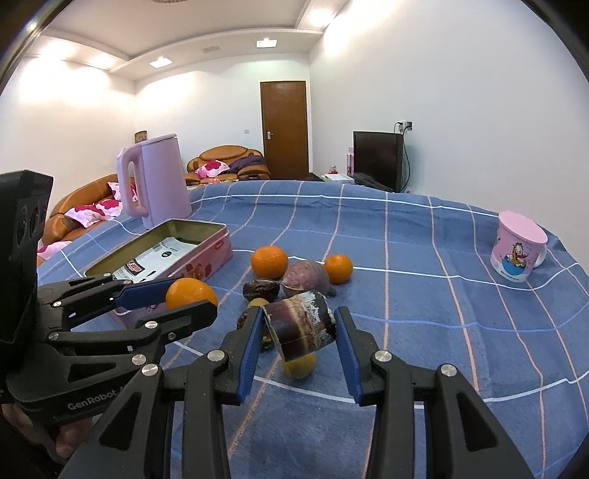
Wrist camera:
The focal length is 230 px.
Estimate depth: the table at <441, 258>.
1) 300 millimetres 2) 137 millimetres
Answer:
1) 300 millimetres
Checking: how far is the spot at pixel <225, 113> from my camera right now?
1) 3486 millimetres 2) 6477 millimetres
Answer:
1) 3486 millimetres
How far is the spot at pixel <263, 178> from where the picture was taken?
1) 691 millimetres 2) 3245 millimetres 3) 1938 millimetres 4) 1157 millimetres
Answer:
2) 3245 millimetres
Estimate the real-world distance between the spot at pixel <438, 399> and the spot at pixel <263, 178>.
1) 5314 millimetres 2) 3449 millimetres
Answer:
2) 3449 millimetres
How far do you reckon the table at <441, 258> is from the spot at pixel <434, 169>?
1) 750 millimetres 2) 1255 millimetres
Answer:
2) 1255 millimetres
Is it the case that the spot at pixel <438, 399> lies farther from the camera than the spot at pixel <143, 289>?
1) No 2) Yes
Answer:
1) No
